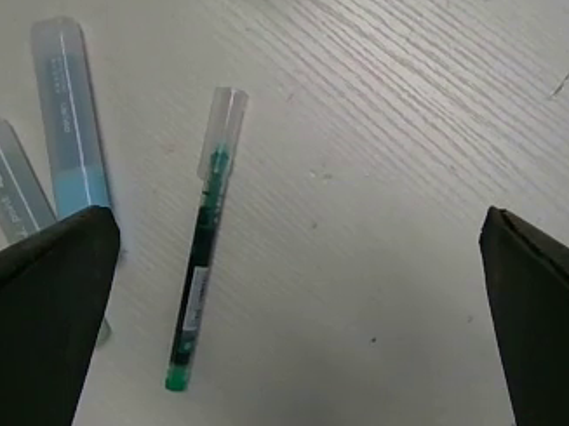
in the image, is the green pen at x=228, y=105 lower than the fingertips no
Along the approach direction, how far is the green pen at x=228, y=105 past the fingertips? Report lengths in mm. roughly 136 mm
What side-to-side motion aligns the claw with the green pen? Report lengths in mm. 41 mm left
